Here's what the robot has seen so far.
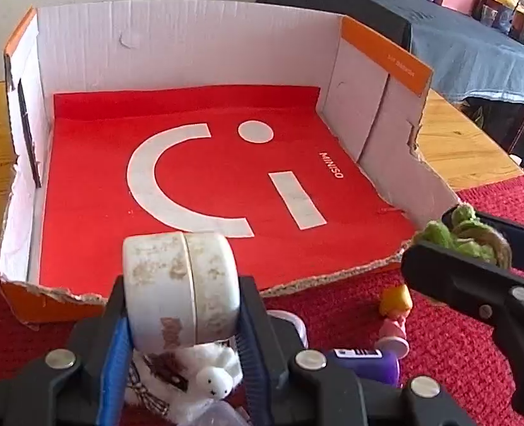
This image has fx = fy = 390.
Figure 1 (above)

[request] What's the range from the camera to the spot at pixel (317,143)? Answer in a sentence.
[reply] It's about 355mm away.
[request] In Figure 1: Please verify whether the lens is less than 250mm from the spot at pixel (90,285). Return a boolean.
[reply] True
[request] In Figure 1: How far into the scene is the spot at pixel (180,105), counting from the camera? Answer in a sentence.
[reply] The camera is 338mm from the spot at pixel (180,105).
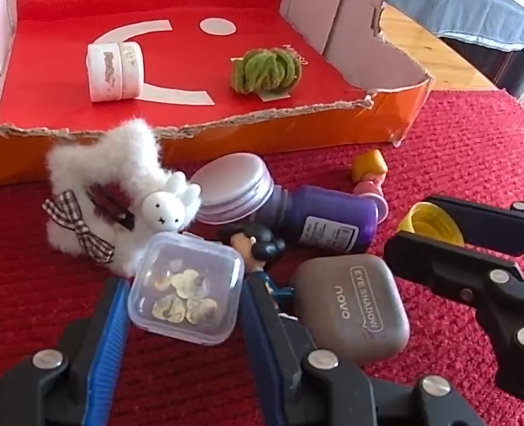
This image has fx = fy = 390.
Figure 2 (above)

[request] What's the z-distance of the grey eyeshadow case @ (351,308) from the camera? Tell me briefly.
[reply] 152mm or so.
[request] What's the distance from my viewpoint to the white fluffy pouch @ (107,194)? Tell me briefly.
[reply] Estimated at 141mm.
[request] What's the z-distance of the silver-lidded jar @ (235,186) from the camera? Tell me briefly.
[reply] Roughly 167mm from the viewpoint.
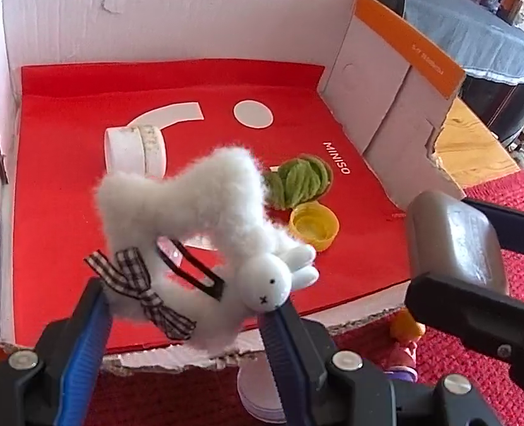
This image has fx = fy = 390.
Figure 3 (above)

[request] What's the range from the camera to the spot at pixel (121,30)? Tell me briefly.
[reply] 239mm from the camera.
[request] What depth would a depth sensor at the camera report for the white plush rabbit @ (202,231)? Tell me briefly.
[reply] Around 98mm.
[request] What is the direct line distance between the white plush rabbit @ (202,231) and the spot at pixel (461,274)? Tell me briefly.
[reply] 89mm
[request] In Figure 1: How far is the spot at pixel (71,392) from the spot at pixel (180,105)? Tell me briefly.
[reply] Roughly 305mm in a straight line.
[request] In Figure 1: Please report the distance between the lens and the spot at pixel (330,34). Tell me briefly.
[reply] Approximately 339mm.
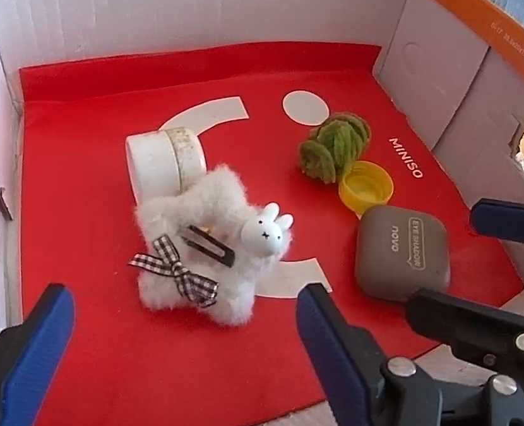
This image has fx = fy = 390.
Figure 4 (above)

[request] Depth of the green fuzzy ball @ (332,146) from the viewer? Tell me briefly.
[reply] Estimated at 202mm.
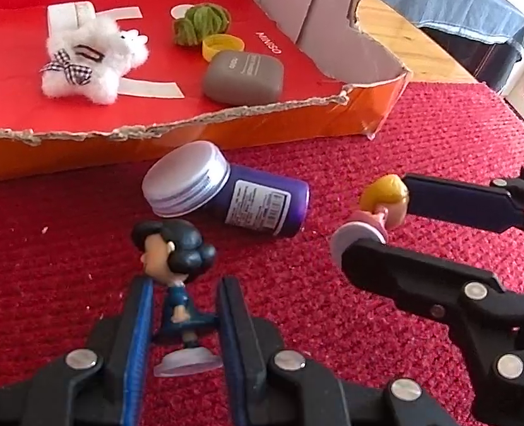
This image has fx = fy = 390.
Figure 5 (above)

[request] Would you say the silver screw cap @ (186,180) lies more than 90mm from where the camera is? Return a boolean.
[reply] True
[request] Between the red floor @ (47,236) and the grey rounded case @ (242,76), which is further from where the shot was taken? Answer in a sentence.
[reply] I think the grey rounded case.
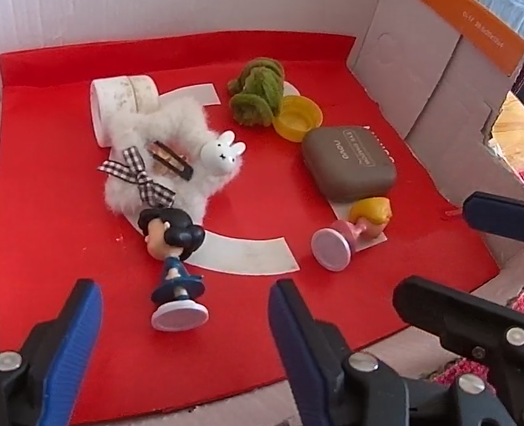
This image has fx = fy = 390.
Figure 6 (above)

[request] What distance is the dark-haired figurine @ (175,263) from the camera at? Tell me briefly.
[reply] Maybe 146mm.
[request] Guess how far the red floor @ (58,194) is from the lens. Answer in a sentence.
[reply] It's 169mm away.
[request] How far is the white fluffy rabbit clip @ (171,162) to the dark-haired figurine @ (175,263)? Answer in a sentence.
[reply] They're about 49mm apart.
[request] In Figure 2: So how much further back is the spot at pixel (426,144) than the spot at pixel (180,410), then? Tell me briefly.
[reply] Estimated 151mm.
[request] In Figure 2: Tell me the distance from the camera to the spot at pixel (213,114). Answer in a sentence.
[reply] Its depth is about 227mm.
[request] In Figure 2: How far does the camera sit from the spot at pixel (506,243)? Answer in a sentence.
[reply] I'd say 144mm.
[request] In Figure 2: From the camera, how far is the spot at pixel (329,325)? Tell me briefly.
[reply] About 145mm from the camera.
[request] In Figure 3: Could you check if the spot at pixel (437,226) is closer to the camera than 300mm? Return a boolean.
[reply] True
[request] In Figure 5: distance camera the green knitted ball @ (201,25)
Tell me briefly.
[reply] 252mm or so.
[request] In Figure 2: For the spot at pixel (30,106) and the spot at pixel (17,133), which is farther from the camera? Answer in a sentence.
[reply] The spot at pixel (30,106) is more distant.
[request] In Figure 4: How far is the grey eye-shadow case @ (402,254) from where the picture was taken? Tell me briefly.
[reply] 174mm or so.
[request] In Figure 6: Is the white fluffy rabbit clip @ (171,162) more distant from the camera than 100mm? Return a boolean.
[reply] True
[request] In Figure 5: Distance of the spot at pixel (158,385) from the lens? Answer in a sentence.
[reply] I'd estimate 132mm.
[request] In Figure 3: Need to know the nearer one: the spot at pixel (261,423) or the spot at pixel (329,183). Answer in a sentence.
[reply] The spot at pixel (261,423) is closest.
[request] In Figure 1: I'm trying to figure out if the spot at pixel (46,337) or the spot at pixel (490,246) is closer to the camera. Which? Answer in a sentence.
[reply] The spot at pixel (490,246) is nearer the lens.
